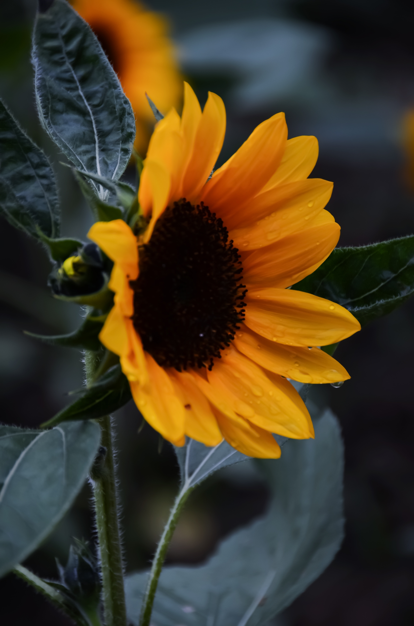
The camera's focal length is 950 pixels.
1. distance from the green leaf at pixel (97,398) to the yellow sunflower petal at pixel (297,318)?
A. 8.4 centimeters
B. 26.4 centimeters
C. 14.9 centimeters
A
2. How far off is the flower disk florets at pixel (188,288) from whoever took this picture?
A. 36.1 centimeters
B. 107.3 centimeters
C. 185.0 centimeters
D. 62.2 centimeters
A
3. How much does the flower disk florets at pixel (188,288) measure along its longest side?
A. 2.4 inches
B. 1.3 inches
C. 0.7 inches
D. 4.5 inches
A
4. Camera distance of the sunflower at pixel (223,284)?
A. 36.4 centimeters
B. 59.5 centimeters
A
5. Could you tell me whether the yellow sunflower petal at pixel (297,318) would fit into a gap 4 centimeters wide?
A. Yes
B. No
A
